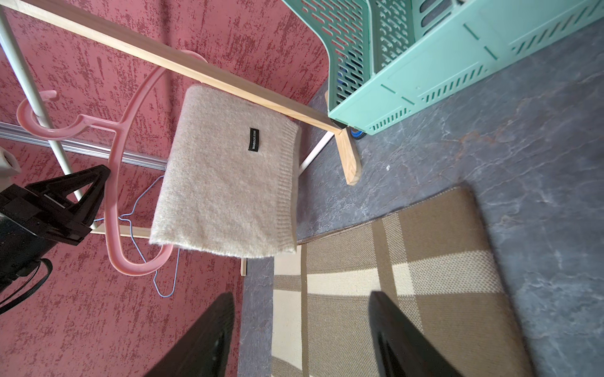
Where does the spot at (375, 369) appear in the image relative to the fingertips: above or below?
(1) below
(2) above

1

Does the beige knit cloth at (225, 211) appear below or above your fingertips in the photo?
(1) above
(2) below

1

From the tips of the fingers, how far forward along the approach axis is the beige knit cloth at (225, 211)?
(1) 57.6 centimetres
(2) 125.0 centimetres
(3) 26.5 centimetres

3

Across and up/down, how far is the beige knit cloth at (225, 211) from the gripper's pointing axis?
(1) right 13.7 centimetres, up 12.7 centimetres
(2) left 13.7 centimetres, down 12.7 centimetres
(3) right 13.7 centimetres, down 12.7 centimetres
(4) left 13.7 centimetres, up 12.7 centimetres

2

